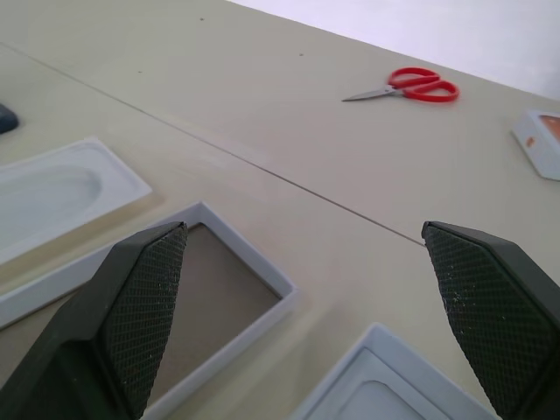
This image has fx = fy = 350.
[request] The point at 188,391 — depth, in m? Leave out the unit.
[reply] 0.152
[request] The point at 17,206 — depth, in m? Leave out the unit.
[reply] 0.226
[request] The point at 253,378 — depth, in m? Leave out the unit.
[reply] 0.165
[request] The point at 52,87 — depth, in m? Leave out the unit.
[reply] 0.357
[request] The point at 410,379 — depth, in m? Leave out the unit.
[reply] 0.165
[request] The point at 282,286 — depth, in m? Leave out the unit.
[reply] 0.196
